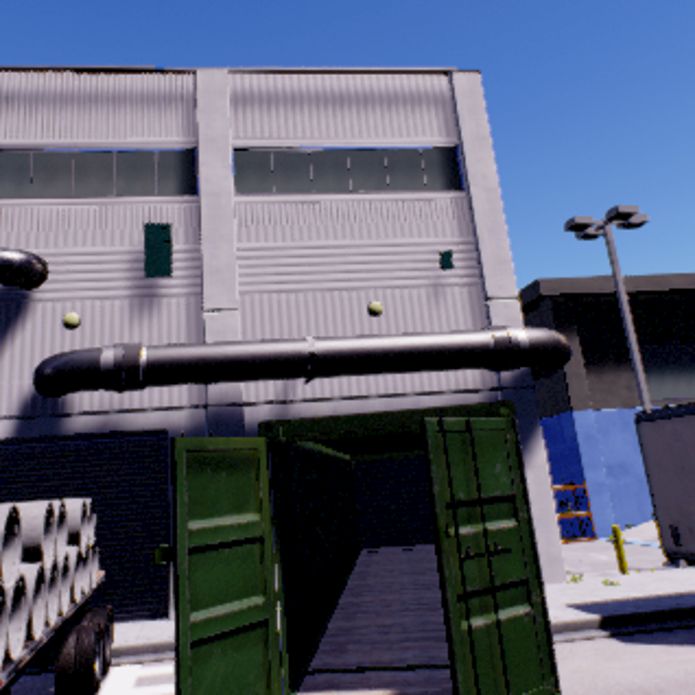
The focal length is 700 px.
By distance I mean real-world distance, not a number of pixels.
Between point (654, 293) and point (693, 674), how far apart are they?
24.4 m

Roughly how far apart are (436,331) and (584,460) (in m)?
13.9

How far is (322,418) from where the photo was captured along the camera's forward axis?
227 inches

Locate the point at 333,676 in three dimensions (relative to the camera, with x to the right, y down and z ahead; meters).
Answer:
(-0.15, 2.67, 6.22)

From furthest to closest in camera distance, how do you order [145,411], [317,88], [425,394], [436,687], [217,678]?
[317,88] → [425,394] → [145,411] → [436,687] → [217,678]

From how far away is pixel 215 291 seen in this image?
18.7 metres

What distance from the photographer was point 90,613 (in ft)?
44.7

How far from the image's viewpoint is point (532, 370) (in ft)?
69.4

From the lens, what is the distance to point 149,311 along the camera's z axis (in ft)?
60.6

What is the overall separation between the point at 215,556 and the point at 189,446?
79 centimetres

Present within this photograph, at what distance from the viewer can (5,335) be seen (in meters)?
17.6

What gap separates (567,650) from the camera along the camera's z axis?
13543 mm

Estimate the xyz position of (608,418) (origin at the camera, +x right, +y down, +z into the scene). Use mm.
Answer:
(11147, 2797, 31867)

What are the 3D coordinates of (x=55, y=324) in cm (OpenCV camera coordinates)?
(-771, -67, 1793)

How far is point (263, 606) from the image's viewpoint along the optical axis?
5389 mm

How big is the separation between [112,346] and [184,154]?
6.33m

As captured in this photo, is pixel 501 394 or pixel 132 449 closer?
pixel 132 449

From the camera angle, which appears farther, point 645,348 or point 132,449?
point 645,348

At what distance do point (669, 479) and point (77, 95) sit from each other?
17.9m

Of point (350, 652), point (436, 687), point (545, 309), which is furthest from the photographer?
point (545, 309)

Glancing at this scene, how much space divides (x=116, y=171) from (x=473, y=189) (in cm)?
1050

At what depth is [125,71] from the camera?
63.8ft

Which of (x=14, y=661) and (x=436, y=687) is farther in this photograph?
(x=14, y=661)
